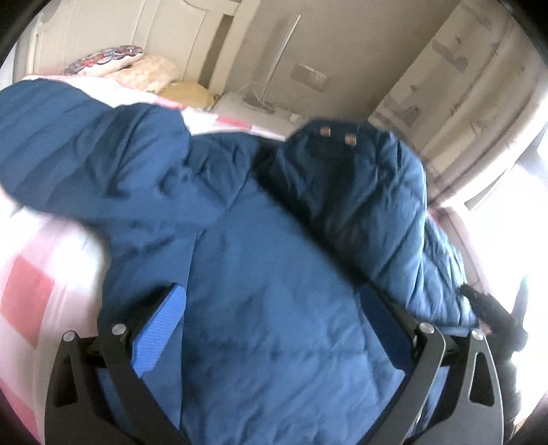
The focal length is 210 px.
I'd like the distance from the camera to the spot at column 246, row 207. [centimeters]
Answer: about 17.6 centimeters
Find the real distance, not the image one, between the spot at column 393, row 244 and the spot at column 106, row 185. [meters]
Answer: about 0.209 meters
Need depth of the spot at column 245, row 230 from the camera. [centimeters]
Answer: about 16.0 centimeters
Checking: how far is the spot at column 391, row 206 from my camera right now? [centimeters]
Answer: about 13.6 centimeters
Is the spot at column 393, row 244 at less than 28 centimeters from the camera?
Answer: yes
